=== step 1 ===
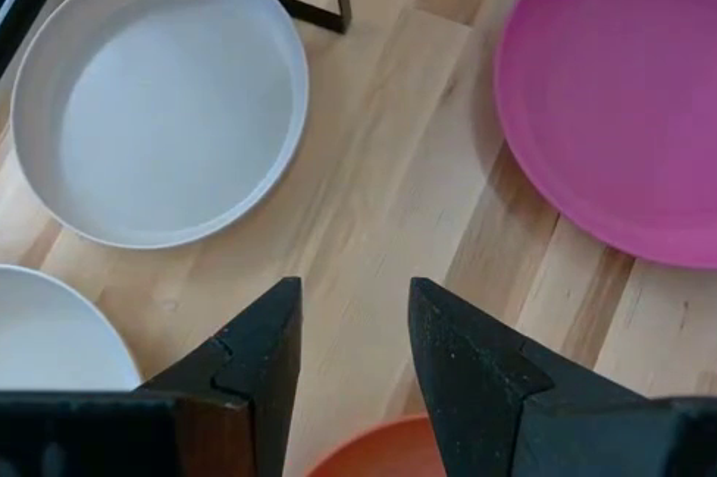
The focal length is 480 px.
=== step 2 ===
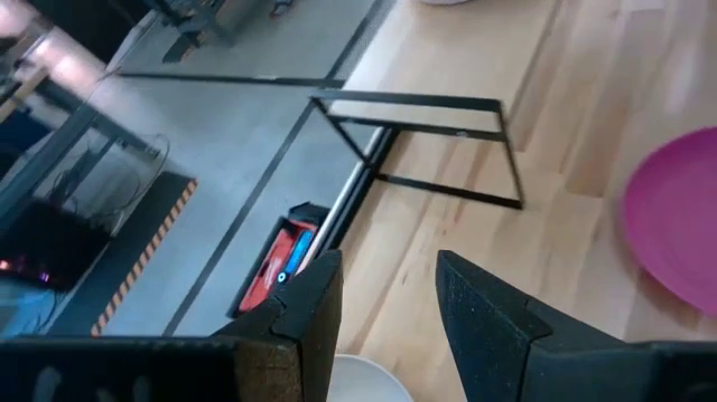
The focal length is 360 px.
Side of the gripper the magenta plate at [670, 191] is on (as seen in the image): right
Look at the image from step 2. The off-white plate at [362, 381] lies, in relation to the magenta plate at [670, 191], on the left side of it in the image.
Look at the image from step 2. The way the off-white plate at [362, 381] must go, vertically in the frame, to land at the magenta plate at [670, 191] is up.
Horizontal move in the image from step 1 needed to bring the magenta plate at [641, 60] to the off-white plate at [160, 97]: left.
